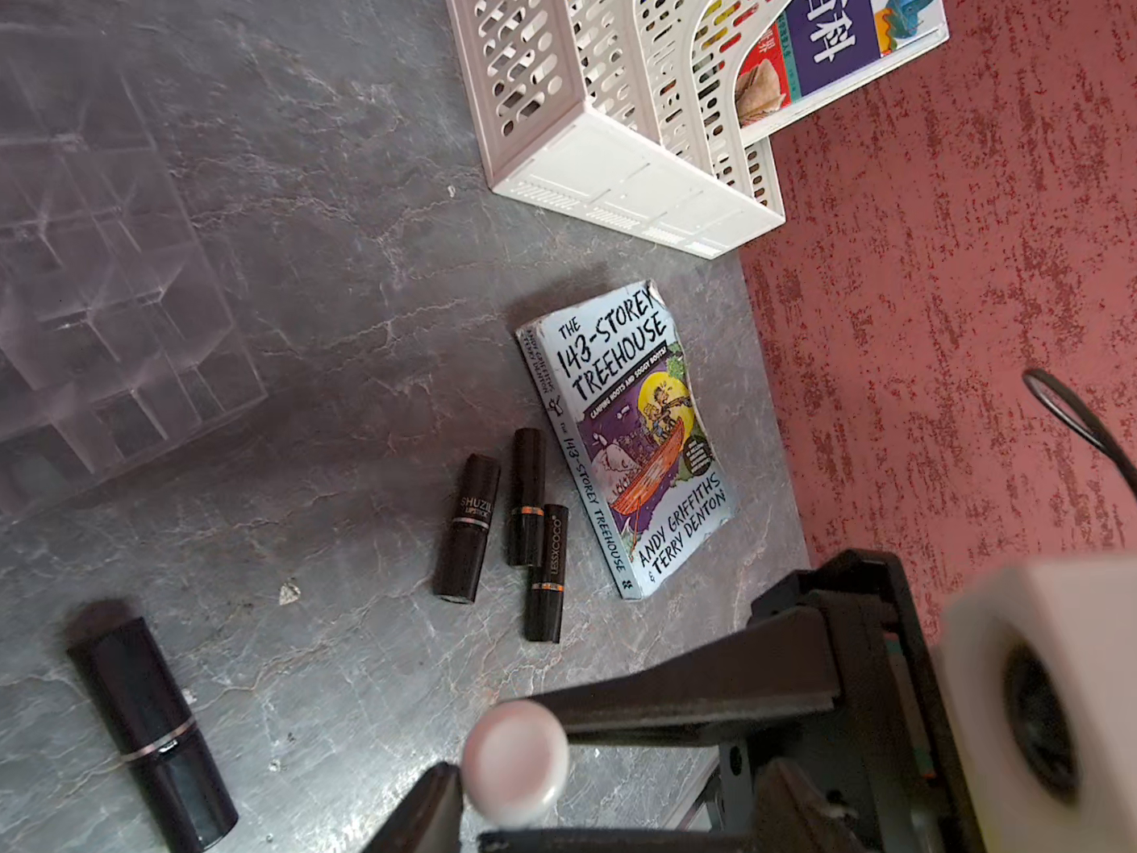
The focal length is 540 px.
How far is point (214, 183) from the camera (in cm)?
23.4
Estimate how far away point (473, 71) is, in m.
0.355
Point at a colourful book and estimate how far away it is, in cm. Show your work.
Pixel: (601, 351)
Edges: (585, 302), (683, 562)
Apparent size = sqrt((683 - 585)^2 + (562 - 302)^2) = 278 px
Physical size ≈ 19.4 cm
Depth = focal length * physical size / apparent size = 540 * 19.4 / 278 = 37.7 cm
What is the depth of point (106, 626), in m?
0.186
